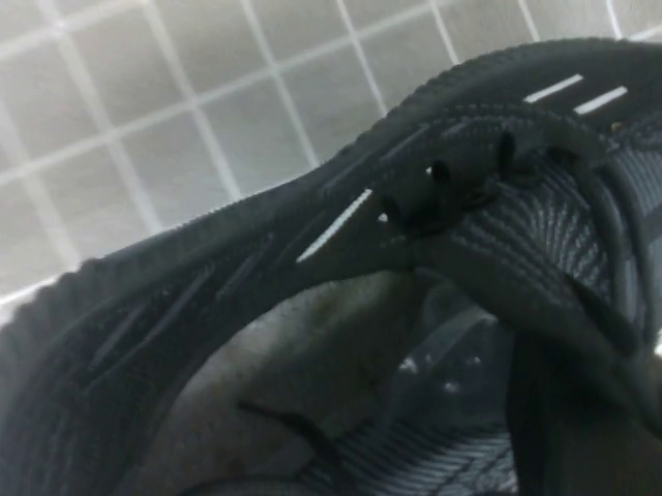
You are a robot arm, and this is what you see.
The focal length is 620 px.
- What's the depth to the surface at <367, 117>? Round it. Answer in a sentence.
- It's about 28 centimeters away.
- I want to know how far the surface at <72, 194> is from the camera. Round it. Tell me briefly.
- 27 centimeters from the camera.
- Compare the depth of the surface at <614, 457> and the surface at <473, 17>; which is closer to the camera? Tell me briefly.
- The surface at <614, 457>, by the look of it.
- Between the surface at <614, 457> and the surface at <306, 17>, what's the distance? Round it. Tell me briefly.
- Close to 24 centimeters.
